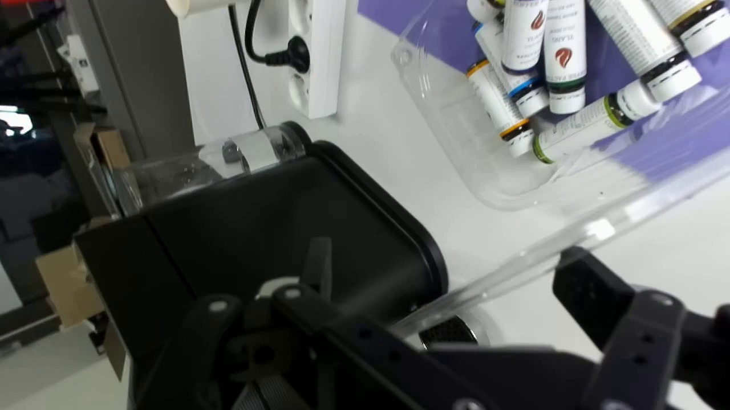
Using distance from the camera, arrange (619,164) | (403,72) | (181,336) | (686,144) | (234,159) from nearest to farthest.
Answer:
(181,336)
(686,144)
(619,164)
(403,72)
(234,159)

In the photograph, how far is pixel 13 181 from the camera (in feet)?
9.641

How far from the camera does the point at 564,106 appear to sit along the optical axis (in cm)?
27.9

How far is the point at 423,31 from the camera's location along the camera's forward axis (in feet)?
1.196

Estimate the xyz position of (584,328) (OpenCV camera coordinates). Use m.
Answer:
(0.072, 0.040, 0.139)

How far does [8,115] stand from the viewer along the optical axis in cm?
281.7

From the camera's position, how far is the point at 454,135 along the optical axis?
37.8cm

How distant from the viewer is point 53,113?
3.002 m

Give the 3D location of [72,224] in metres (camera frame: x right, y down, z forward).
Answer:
(-2.316, 0.133, 3.287)

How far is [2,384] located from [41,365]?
22.2cm

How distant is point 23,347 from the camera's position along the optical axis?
10.307ft

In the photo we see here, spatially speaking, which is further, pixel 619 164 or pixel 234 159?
pixel 234 159

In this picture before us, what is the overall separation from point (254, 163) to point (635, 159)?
41.0 cm

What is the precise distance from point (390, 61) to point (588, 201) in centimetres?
21.9

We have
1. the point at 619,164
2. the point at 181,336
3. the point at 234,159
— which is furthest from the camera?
the point at 234,159

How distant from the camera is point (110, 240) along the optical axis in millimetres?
393

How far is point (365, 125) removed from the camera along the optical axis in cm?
46.6

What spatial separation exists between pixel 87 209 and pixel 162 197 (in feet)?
11.483

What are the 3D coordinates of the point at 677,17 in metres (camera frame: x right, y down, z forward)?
(0.161, -0.099, 0.218)

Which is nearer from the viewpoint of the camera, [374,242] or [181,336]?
[181,336]

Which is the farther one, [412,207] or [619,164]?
[412,207]

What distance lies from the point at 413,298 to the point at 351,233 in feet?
0.320

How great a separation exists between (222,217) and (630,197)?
0.365 metres
